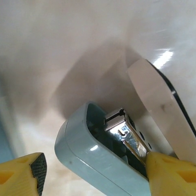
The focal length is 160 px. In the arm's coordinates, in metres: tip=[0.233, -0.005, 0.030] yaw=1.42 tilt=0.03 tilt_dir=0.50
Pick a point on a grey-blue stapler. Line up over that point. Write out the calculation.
Grey-blue stapler: at (82, 151)
Where the gripper would land: (95, 160)
Error right in the picture ≈ -0.006 m
Error up in the picture ≈ 0.015 m
Picture right, in the arm's axes = (cos(yaw), sin(yaw)) = (cos(1.42), sin(1.42)) = (0.150, 0.989)
Picture up, in the arm's axes = (-sin(yaw), cos(yaw)) = (-0.989, 0.150)
Move = error right × picture right + error up × picture up = -0.006 × (0.150, 0.989) + 0.015 × (-0.989, 0.150) = (-0.016, -0.004) m
Goal = tip + move = (0.233, -0.005) + (-0.016, -0.004) = (0.217, -0.009) m
Distance to move = √((-0.016)² + (-0.004)²) = 0.016 m
Already lined up (within 0.02 m)? 0.016 < 0.02, so yes
